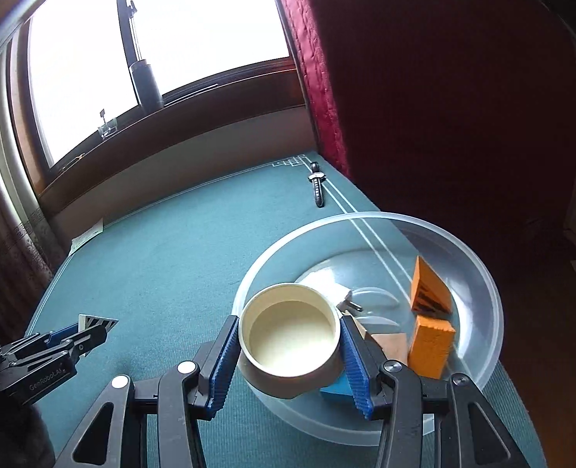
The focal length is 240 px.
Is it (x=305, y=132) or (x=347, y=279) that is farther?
(x=305, y=132)

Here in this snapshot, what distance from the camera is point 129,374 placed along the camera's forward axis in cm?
17.8

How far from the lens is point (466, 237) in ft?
1.769

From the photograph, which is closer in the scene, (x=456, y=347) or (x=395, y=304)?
(x=456, y=347)

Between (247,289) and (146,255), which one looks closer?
(247,289)

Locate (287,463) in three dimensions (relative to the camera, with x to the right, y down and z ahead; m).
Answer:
(-0.001, 0.152, 0.103)

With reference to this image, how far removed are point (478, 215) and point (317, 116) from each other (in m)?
0.510

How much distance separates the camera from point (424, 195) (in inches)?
18.04

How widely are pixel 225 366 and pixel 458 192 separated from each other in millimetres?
608

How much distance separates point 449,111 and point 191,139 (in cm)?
63.4

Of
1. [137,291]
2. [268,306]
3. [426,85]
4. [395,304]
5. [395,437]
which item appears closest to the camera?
[395,437]

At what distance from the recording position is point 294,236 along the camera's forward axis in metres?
0.253

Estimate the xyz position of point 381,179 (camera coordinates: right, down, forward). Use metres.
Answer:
(0.181, -0.110, 0.433)

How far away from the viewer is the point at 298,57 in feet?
1.469

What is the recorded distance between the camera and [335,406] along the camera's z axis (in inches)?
5.25

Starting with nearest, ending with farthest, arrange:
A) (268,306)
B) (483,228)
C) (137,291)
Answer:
(268,306)
(137,291)
(483,228)

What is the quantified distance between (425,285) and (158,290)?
309mm

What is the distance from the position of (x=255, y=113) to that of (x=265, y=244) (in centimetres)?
43.8

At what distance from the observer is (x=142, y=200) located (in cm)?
63.0

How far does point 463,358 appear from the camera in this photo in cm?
13.1

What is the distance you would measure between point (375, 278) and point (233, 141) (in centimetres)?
53.8

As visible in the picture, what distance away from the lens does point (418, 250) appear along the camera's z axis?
238 millimetres

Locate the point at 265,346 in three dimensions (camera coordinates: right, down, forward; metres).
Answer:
(-0.011, 0.056, 0.110)
